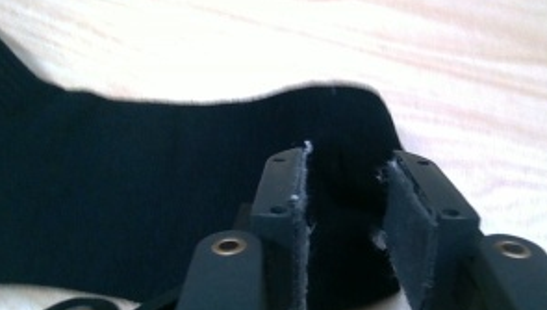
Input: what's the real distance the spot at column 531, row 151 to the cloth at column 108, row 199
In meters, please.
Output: 0.161 m
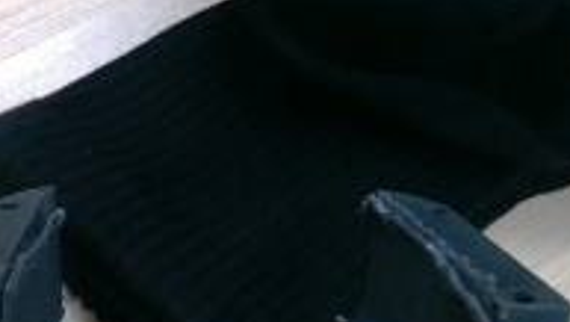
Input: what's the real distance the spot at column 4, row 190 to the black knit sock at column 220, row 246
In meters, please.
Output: 0.039 m
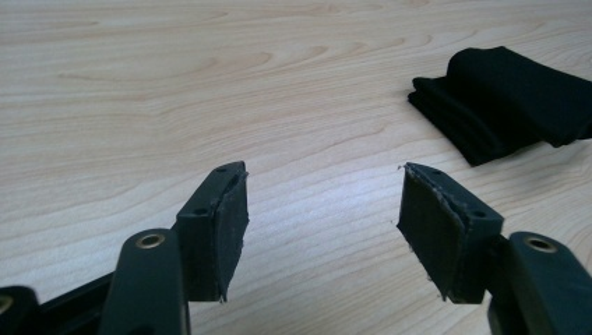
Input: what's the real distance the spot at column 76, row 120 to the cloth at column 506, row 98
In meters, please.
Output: 0.258 m
